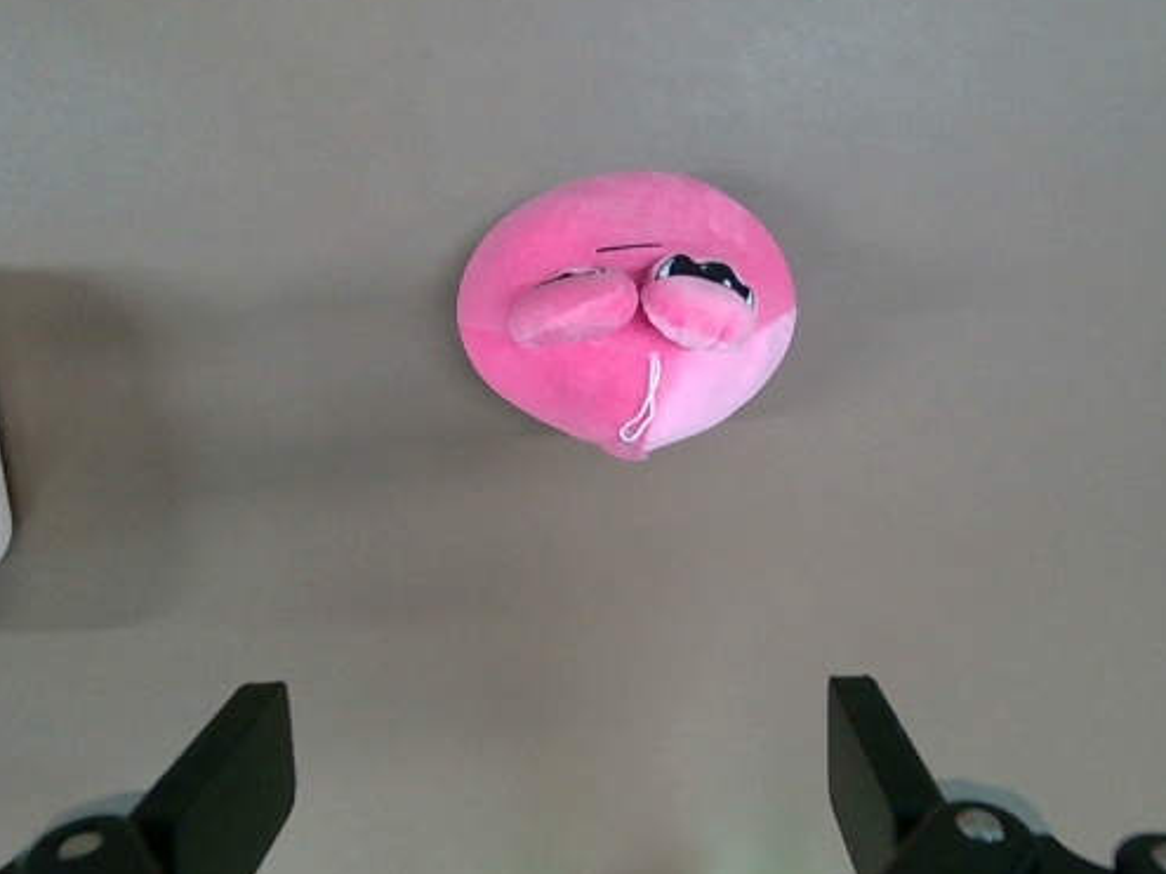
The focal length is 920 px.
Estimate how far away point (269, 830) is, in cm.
14.8
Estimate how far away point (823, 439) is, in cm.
61.1
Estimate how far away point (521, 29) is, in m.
0.55
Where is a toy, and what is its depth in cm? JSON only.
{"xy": [627, 307], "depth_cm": 41.7}
